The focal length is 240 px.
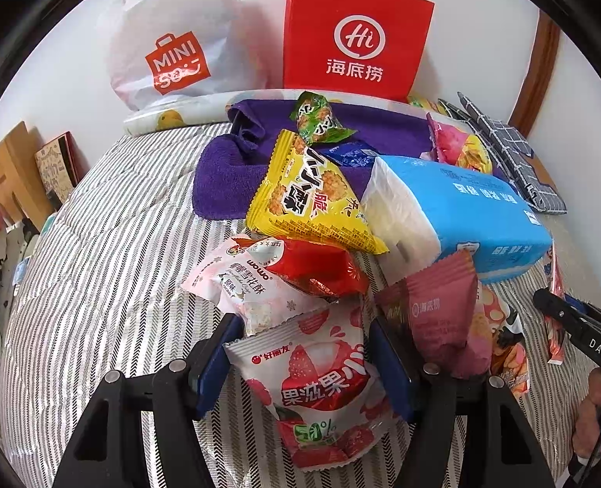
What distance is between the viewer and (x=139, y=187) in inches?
7.96

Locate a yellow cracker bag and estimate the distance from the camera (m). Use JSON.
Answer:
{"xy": [305, 200], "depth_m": 0.133}

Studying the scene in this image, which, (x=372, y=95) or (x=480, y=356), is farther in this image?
(x=372, y=95)

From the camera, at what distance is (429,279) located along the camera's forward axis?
0.270 ft

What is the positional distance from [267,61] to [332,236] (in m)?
0.422

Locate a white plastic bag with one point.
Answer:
[173,61]

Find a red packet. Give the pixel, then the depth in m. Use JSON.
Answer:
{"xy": [321, 270], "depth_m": 0.107}

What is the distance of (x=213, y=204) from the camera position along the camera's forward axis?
0.544ft

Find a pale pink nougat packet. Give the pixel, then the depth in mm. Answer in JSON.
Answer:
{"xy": [243, 290], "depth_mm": 104}

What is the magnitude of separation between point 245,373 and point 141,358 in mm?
70

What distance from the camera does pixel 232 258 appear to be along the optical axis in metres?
0.115

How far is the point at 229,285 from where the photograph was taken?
0.106 m

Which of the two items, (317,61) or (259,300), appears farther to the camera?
(317,61)

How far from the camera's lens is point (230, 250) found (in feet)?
0.399

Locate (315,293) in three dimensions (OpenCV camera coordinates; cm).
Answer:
(0.6, 2.2, 10.2)

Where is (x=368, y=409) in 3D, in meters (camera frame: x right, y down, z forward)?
(0.027, 0.067, 0.077)

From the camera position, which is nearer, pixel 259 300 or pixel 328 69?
pixel 259 300

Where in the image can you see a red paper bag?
(356, 45)

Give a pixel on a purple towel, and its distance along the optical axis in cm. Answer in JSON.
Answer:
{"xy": [224, 181], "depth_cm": 15.8}

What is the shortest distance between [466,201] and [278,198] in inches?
4.47

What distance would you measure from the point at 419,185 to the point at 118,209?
0.809ft

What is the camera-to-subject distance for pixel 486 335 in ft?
0.220

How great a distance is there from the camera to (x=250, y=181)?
0.508 ft
